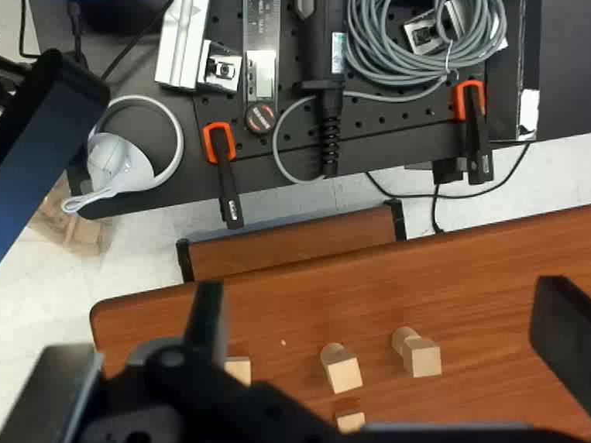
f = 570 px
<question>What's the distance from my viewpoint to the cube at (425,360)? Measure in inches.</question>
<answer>about 22.4 inches</answer>
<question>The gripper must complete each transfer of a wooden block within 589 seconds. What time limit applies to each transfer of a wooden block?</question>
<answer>Each transfer must be completed within 589 seconds.</answer>
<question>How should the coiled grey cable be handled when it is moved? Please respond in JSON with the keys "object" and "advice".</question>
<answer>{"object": "coiled grey cable", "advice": "Lift the whole coil together, and avoid pulling on its connections or bending it sharply."}</answer>
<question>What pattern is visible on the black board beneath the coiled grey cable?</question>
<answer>The black board has a regular pattern of small round holes.</answer>
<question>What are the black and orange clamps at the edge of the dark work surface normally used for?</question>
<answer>They are normally used to hold objects firmly in place against a surface.</answer>
